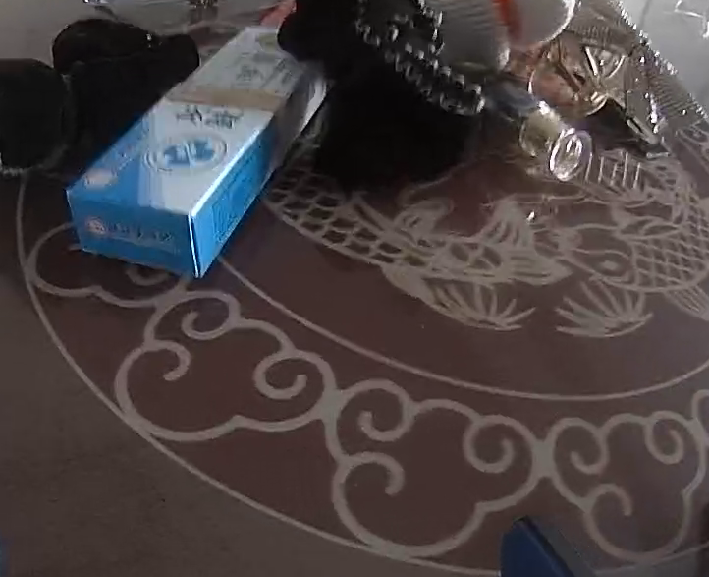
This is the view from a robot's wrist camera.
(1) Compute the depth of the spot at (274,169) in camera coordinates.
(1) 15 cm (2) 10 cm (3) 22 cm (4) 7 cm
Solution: (3)
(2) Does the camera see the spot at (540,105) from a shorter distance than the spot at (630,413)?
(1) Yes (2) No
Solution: (2)
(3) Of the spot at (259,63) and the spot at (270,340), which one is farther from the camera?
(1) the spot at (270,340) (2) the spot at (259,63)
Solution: (2)
